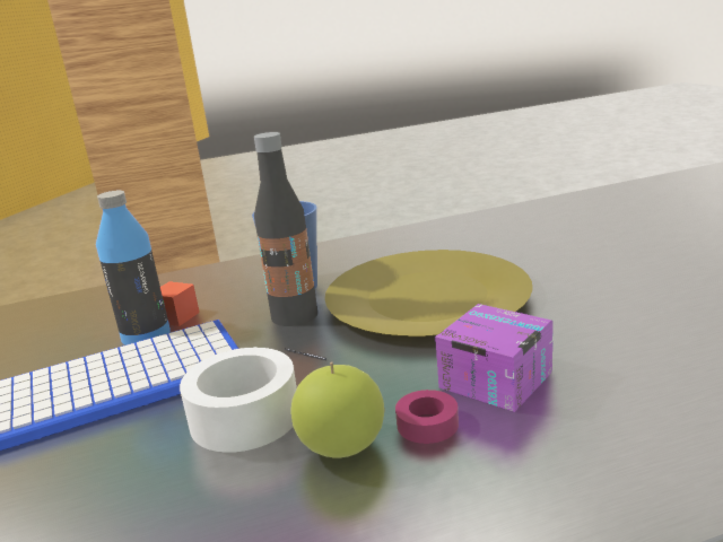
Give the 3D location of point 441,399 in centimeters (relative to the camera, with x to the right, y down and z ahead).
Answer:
(7.3, 11.8, 61.9)

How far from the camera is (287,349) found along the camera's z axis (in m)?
0.773

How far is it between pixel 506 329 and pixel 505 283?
0.220 metres

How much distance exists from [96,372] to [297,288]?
244mm

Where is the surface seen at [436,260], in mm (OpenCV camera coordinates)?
(106, -15, 955)

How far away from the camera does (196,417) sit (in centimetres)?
60.7

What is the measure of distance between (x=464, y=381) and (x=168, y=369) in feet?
1.040

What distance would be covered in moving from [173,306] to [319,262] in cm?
25.0

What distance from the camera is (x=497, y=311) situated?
0.683m

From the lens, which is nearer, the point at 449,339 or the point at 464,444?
the point at 464,444

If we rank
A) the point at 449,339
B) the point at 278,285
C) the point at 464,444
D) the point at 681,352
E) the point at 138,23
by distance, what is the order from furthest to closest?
1. the point at 138,23
2. the point at 278,285
3. the point at 681,352
4. the point at 449,339
5. the point at 464,444

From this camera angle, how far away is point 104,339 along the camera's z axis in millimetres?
851

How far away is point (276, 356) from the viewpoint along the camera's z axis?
0.665 meters

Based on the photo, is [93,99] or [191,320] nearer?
[191,320]

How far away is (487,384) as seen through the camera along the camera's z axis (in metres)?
0.628

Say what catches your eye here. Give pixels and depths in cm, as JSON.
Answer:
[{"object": "cube", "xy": [180, 302], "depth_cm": 86.2}, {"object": "box", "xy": [495, 356], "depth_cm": 61.0}, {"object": "plate", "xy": [425, 290], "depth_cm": 88.0}]

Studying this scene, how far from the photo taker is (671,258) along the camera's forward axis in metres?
0.907

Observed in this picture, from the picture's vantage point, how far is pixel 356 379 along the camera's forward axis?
0.567 m
